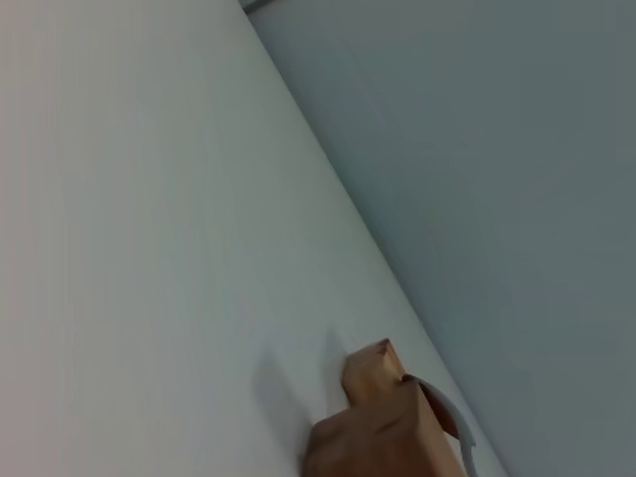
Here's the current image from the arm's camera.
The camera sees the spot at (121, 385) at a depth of 14.8 centimeters.
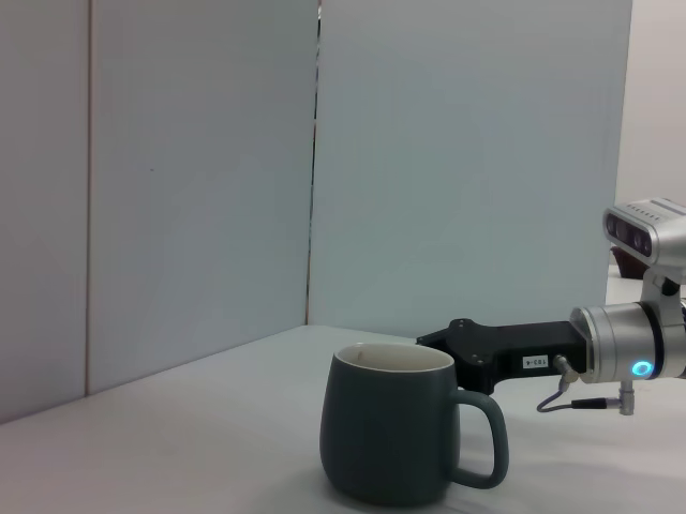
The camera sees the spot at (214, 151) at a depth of 72.7 centimeters.
